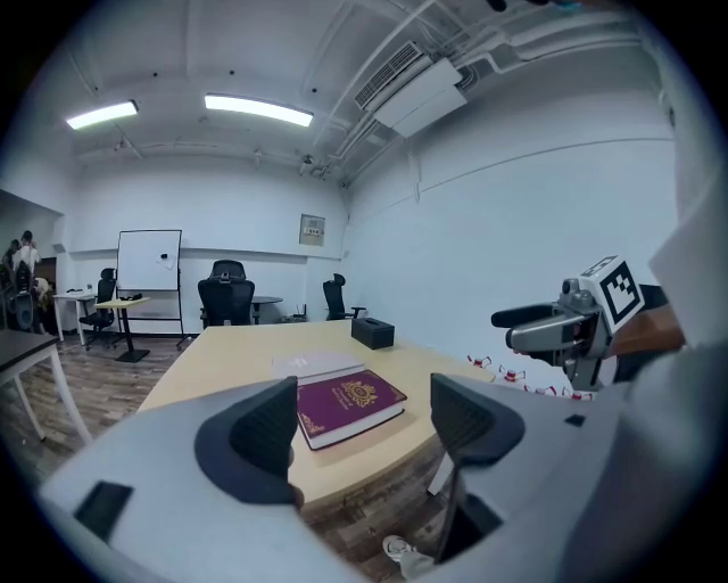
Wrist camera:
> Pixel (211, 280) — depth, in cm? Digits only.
118.8
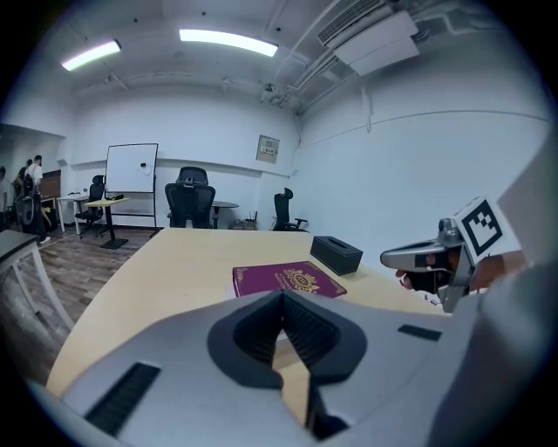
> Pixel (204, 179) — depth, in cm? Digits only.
125.6
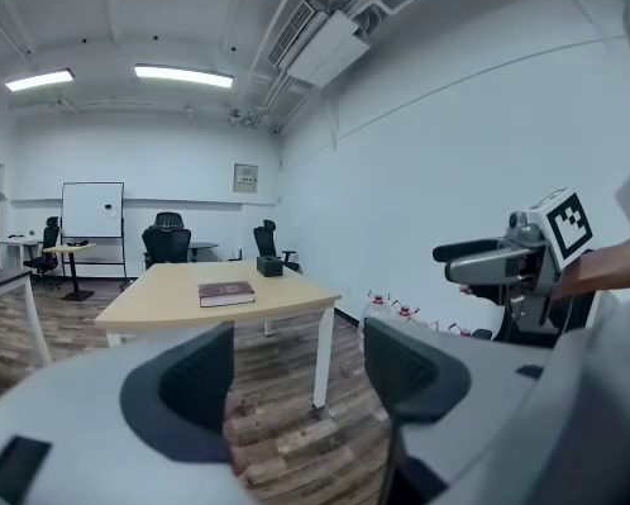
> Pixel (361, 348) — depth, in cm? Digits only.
164.8
